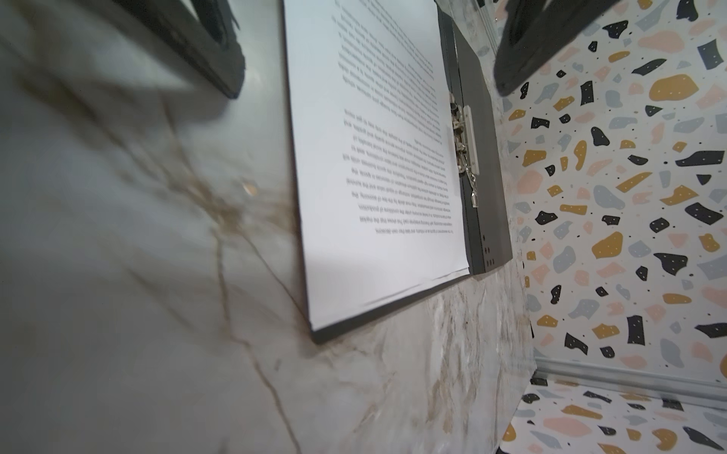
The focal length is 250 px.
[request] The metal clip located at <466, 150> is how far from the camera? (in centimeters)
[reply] 29.0 centimetres
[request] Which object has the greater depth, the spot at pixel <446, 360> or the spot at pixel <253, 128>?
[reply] the spot at pixel <446, 360>
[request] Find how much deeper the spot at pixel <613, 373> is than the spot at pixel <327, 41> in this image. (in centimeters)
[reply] 36.2 centimetres
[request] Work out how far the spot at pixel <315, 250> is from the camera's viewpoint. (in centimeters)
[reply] 11.4 centimetres
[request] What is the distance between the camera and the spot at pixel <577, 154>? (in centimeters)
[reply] 60.1 centimetres
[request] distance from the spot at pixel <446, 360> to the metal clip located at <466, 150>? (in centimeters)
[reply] 20.8 centimetres
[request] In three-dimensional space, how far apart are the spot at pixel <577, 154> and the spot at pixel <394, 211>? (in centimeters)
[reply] 66.2 centimetres
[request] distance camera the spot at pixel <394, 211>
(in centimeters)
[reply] 17.0 centimetres
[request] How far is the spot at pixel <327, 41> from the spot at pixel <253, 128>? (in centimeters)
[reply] 7.3 centimetres
